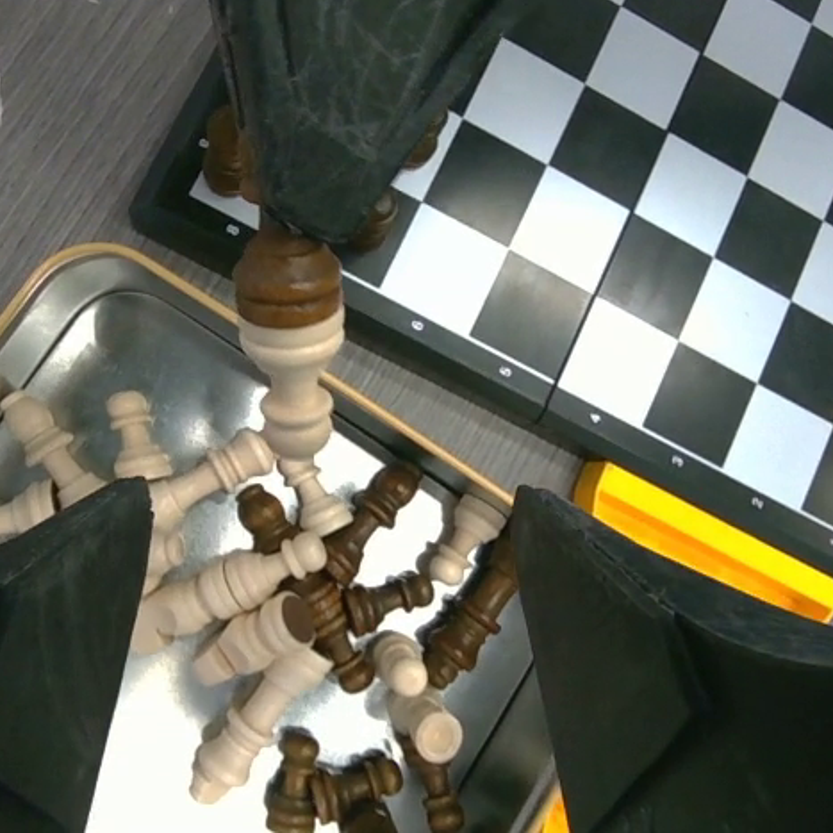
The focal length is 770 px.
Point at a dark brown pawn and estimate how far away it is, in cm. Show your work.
Location: (402, 593)
Edge pixels: (348, 613), (432, 590)
Size in pixels = sqrt((432 - 348)^2 + (613 - 590)^2) = 87 px
Real size ≈ 2.7 cm
Depth = focal length * real size / size in pixels = 770 * 2.7 / 87 = 23.9 cm
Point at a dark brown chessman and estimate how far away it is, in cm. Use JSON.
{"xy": [366, 780], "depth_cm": 22.9}
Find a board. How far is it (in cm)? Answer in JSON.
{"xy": [691, 266], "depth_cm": 25.6}
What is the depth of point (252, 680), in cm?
23.8
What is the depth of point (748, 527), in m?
0.253
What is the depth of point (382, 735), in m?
0.242
